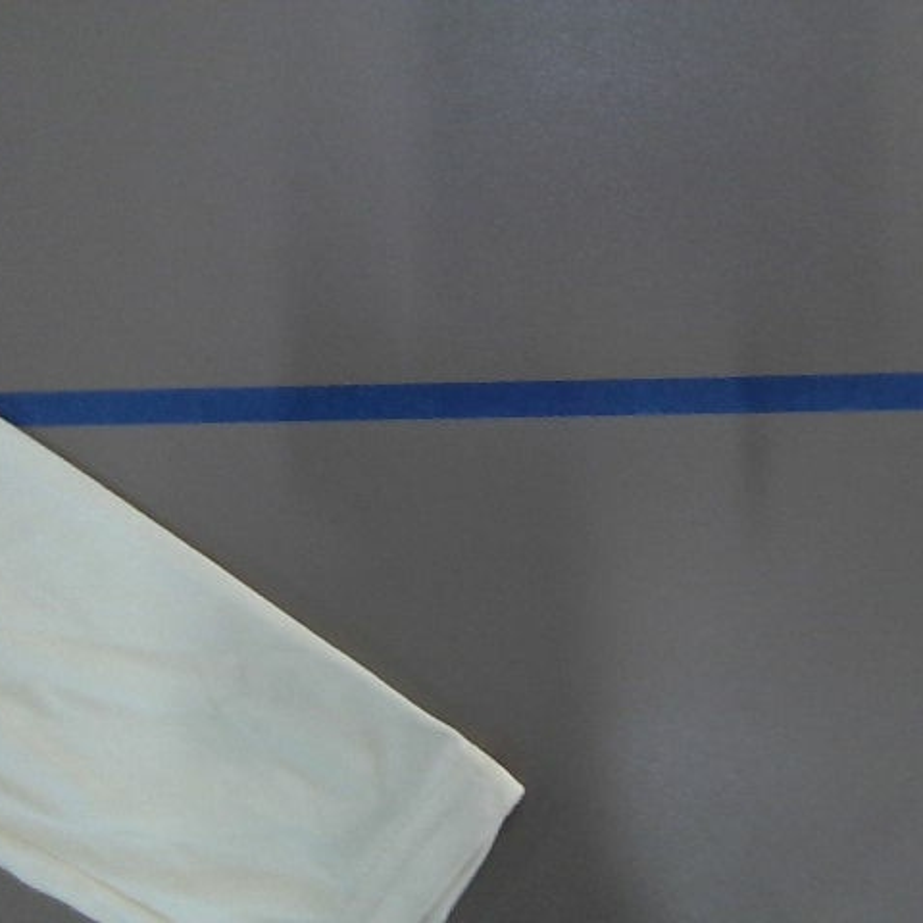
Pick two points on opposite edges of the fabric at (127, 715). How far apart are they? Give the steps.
True span ≈ 11.2 cm
Edges: (19, 878), (224, 571)
Span in pixels = √((224 − 19)² + (878 − 571)²) = 369 px
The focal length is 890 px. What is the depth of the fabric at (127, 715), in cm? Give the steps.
Depth = focal length × true span ÷ span in pixels = 890 × 11.2 ÷ 369 = 27.0 cm
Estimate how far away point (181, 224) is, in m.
0.248
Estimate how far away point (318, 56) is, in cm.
24.2
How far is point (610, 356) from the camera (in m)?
0.242
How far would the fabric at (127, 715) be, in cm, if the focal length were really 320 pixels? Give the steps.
Depth = focal length × true span ÷ span in pixels = 320 × 11.2 ÷ 369 = 9.7 cm
